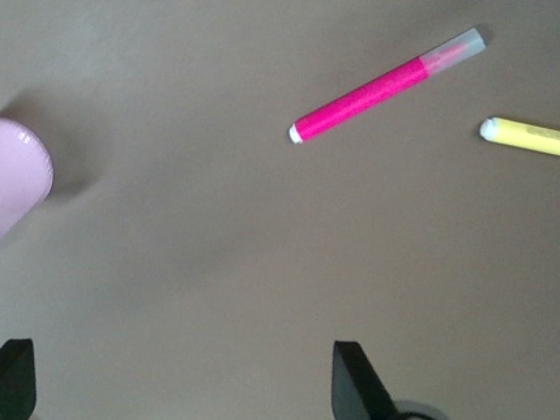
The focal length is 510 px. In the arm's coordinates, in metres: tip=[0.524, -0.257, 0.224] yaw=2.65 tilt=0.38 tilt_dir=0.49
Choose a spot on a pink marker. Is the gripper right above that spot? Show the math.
Pink marker: at (467, 45)
Going straight down, the gripper lands at: (268, 142)
Error right in the image ≈ 0.124 m
Error up in the image ≈ 0.073 m
Image right, in the arm's axes = (cos(yaw), sin(yaw)) = (cos(2.65), sin(2.65)) = (-0.882, 0.472)
Image up, in the arm's axes = (-sin(yaw), cos(yaw)) = (-0.472, -0.882)
Move = error right × image right + error up × image up = 0.124 × (-0.882, 0.472) + 0.073 × (-0.472, -0.882) = (-0.144, -0.006) m
Goal = tip + move = (0.524, -0.257) + (-0.144, -0.006) = (0.380, -0.263) m
Distance to move = √((-0.144)² + (-0.006)²) = 0.144 m
Lined up (within 0.02 m)? 0.144 ≥ 0.02, so no
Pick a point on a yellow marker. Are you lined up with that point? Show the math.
Yellow marker: at (496, 129)
Going straight down, the gripper lands at: (268, 142)
Error right in the image ≈ 0.149 m
Error up in the image ≈ 0.020 m
Image right, in the arm's axes = (cos(yaw), sin(yaw)) = (cos(2.65), sin(2.65)) = (-0.882, 0.472)
Image up, in the arm's axes = (-sin(yaw), cos(yaw)) = (-0.472, -0.882)
Move = error right × image right + error up × image up = 0.149 × (-0.882, 0.472) + 0.020 × (-0.472, -0.882) = (-0.141, 0.053) m
Goal = tip + move = (0.524, -0.257) + (-0.141, 0.053) = (0.383, -0.204) m
Distance to move = √((-0.141)² + 0.053²) = 0.151 m
Lined up (within 0.02 m)? 0.151 ≥ 0.02, so no
